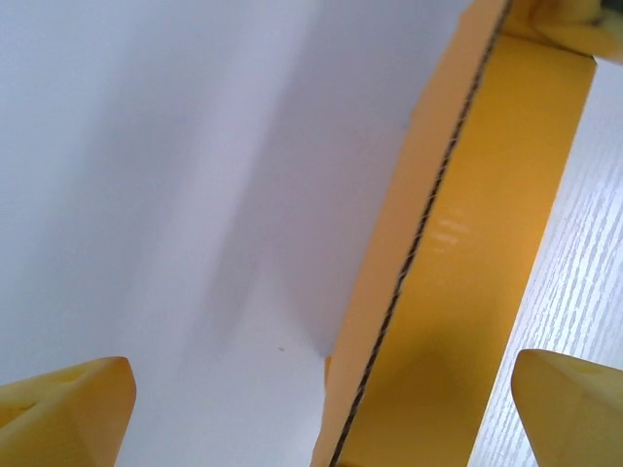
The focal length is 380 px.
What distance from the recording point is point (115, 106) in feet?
0.849

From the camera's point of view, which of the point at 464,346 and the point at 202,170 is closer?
the point at 464,346

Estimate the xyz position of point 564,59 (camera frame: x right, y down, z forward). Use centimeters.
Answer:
(7.2, -4.9, 10.7)

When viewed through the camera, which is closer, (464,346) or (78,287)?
(464,346)

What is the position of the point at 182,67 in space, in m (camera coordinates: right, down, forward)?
(-0.084, -0.110, 0.252)

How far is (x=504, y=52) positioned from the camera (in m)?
0.106

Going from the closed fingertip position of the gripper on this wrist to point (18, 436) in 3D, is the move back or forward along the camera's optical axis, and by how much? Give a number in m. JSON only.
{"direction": "back", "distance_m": 0.031}

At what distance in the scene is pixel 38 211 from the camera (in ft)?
0.866

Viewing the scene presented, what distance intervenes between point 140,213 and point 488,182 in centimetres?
21.6

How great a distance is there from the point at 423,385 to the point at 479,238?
1.78 inches

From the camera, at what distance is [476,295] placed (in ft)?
0.361

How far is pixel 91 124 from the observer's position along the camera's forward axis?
26.1 centimetres

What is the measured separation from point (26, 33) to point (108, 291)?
198 millimetres

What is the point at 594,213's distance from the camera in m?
0.207

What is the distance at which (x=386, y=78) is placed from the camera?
23.0 centimetres

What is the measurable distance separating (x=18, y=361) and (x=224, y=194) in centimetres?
18.5

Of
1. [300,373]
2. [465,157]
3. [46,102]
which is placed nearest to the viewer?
[465,157]

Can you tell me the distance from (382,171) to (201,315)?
14.2 centimetres

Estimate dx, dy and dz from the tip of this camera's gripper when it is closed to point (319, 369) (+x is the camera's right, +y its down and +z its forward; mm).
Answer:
(4, 46, 134)

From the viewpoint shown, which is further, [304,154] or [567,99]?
[304,154]

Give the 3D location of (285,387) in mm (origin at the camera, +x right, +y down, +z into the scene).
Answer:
(-14, 93, 229)

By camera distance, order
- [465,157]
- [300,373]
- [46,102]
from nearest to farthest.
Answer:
1. [465,157]
2. [300,373]
3. [46,102]

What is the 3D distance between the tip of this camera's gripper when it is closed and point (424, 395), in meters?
0.037

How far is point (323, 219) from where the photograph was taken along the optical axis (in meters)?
0.231

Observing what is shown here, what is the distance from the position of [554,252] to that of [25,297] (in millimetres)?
338

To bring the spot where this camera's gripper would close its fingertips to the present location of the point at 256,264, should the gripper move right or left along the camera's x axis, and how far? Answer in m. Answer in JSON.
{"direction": "left", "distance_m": 0.034}

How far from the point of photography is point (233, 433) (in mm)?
233
